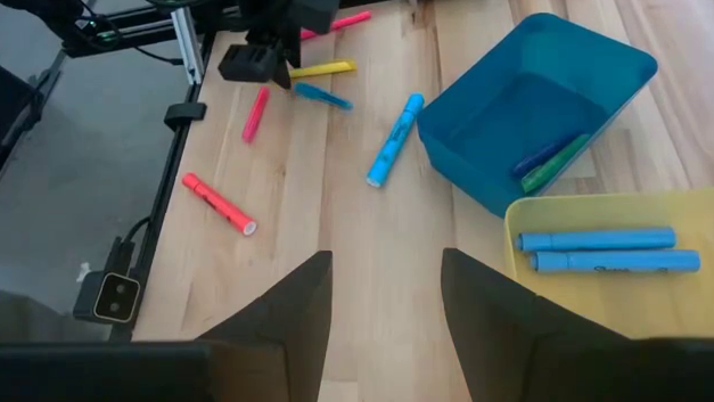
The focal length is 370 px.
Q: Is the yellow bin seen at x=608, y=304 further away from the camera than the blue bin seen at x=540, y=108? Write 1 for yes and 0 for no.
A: 0
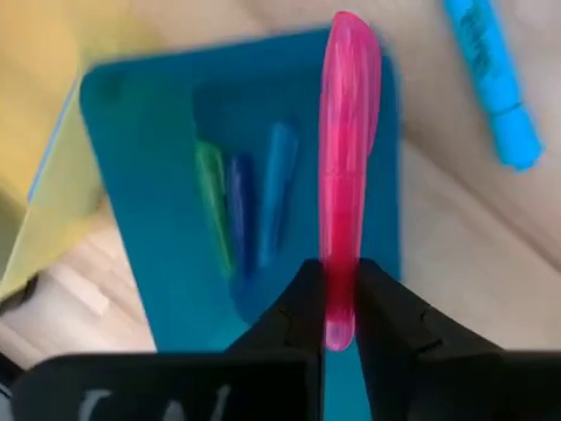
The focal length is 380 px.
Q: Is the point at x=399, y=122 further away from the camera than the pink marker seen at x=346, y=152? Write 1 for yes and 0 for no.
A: 1
